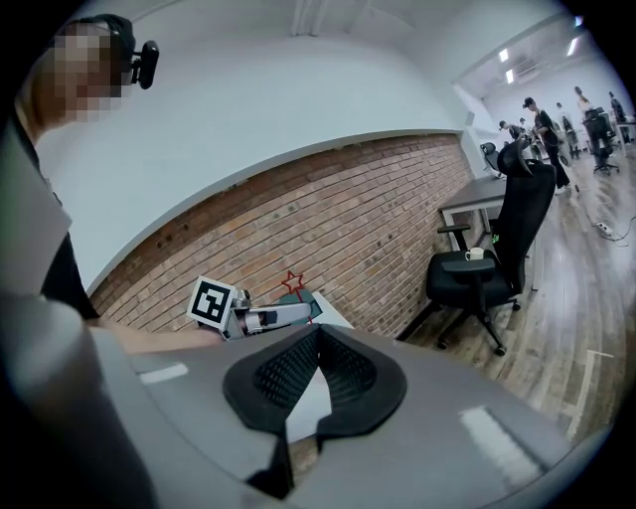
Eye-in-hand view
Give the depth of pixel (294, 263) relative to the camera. Its depth is about 30.0 in.
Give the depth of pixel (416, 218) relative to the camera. Its depth is about 39.5 in.
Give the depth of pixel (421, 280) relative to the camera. Its depth is about 40.6 in.
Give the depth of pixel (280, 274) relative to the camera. Its depth is about 29.2 in.
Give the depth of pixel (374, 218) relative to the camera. Its depth is about 35.1 in.
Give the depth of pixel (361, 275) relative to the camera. Its depth is about 34.3 in.
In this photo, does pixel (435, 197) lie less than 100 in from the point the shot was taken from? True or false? true
